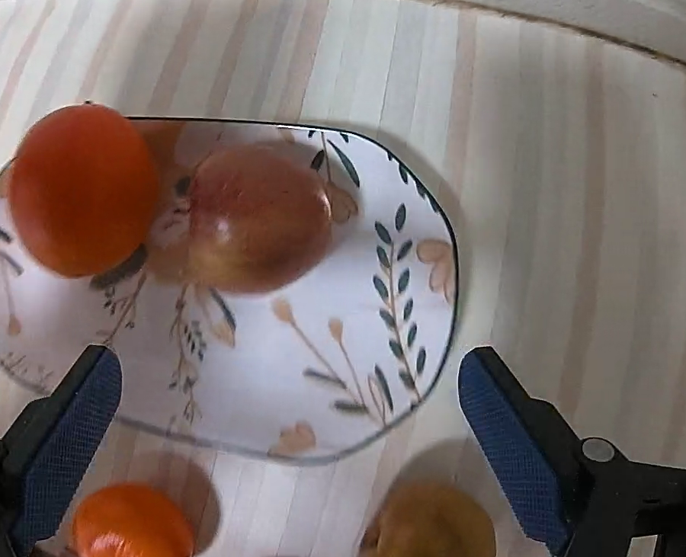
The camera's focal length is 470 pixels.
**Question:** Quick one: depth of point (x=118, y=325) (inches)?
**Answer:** 9.2 inches

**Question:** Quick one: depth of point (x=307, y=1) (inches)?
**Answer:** 10.2 inches

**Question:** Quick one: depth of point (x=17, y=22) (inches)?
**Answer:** 10.9 inches

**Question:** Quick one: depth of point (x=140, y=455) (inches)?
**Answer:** 9.2 inches

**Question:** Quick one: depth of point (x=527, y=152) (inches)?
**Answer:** 9.5 inches

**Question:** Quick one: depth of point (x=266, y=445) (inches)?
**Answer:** 8.1 inches

